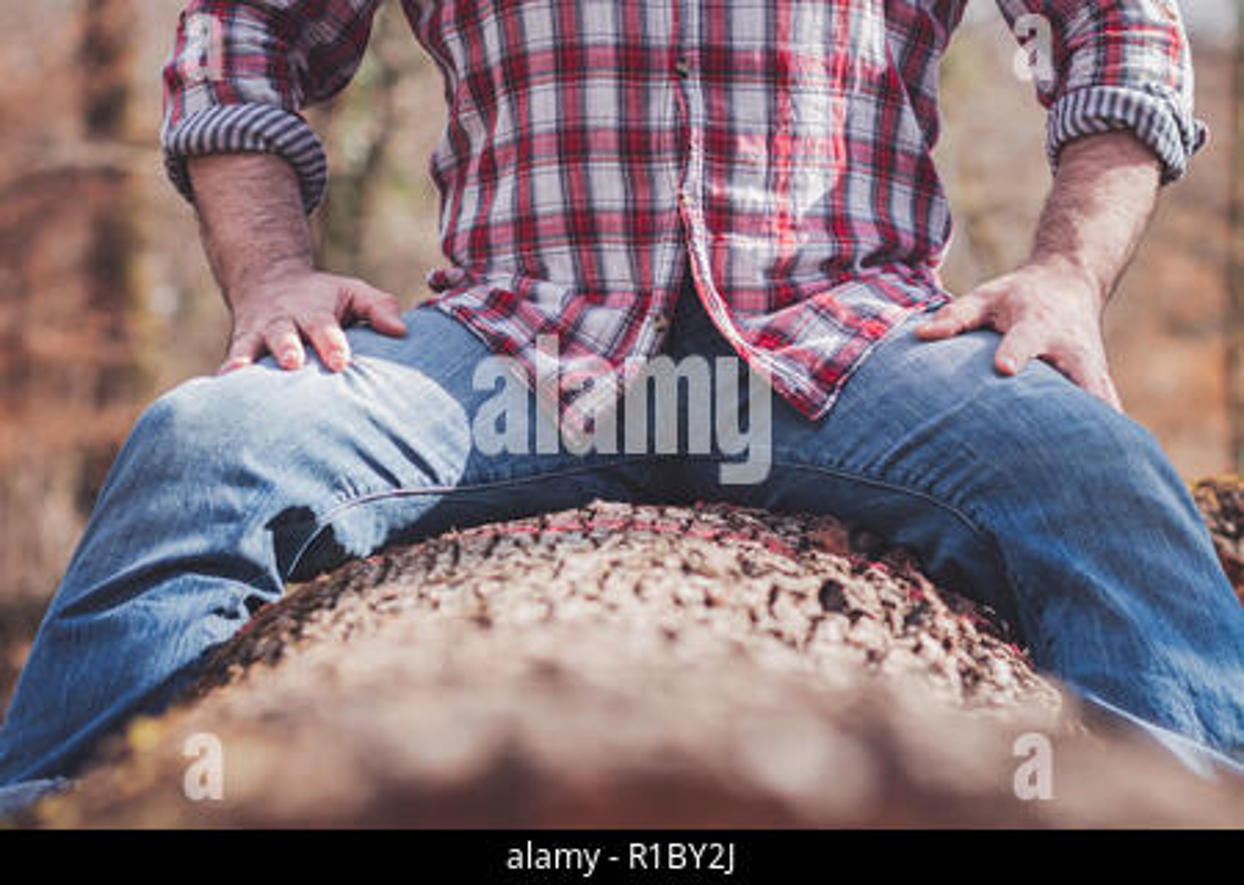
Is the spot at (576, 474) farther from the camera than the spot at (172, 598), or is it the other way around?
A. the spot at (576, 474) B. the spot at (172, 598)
A
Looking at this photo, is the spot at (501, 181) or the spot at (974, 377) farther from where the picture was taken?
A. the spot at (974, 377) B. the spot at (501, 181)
B
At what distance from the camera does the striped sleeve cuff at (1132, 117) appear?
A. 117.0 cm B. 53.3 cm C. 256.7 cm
A
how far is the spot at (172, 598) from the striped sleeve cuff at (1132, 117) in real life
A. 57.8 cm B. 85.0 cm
B
